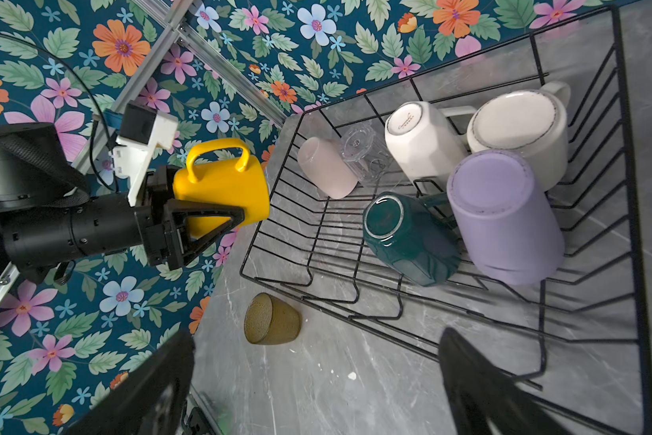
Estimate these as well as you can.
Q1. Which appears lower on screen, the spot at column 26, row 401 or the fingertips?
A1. The spot at column 26, row 401.

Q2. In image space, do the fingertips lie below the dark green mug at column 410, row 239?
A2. Yes.

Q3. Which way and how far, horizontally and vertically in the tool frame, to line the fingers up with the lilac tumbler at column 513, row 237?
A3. Right 0.164 m; down 0.039 m.

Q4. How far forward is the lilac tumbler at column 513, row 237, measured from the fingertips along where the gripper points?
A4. Around 0.115 m.

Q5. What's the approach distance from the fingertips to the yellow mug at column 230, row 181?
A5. Around 0.209 m.

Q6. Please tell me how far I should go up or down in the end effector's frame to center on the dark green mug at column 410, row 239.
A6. Down 0.072 m.

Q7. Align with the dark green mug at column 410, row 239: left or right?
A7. Right.

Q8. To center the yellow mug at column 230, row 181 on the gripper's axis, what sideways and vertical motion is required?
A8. Left 0.089 m; down 0.036 m.

